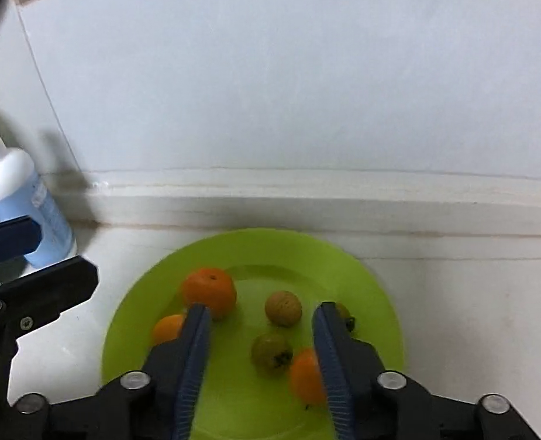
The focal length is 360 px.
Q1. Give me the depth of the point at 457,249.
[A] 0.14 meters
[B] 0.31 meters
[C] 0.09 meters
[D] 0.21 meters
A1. [B]

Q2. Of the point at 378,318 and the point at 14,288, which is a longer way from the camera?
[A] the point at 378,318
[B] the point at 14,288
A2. [A]

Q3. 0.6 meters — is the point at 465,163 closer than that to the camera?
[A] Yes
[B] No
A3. [A]

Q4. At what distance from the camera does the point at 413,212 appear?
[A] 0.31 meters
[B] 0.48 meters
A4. [A]

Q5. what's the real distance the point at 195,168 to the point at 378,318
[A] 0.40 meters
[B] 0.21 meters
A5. [B]

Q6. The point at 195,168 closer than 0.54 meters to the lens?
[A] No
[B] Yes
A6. [B]

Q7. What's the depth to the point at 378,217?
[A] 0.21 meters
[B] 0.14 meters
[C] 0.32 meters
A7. [C]

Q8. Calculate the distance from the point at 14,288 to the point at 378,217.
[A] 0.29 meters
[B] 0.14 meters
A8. [A]

